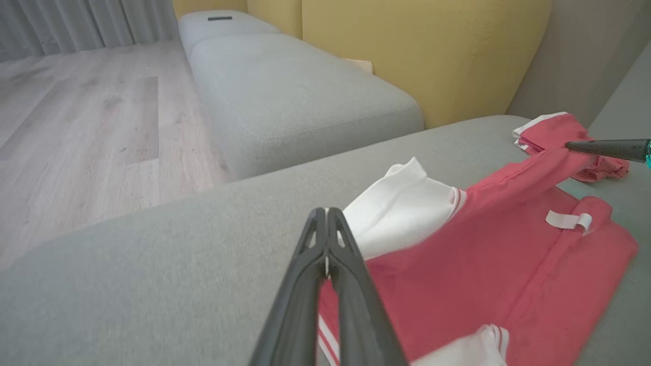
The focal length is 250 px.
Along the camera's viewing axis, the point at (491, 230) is 30 cm out.
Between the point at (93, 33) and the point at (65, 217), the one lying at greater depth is the point at (93, 33).
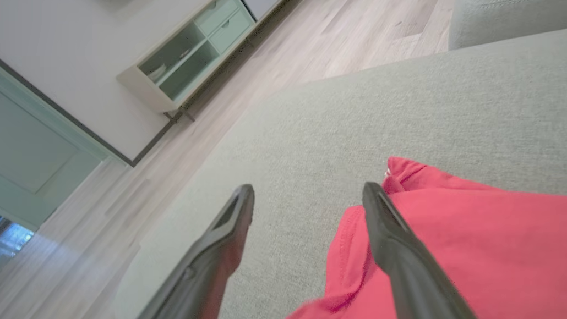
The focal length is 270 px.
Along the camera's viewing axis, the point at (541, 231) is 11 cm out.
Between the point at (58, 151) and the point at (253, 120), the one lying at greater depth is the point at (58, 151).
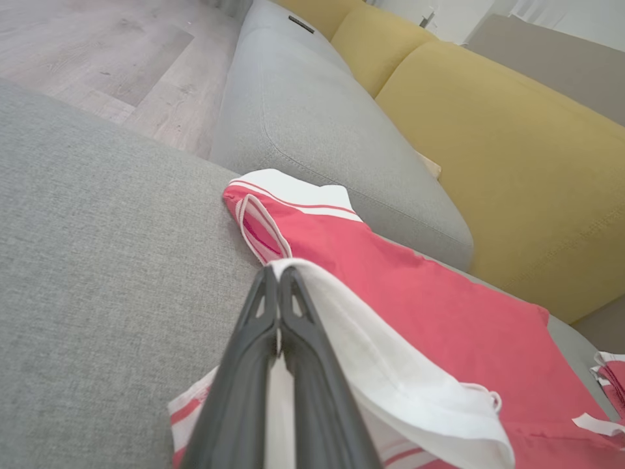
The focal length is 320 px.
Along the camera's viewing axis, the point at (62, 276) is 13 cm out.
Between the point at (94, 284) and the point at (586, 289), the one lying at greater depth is the point at (586, 289).
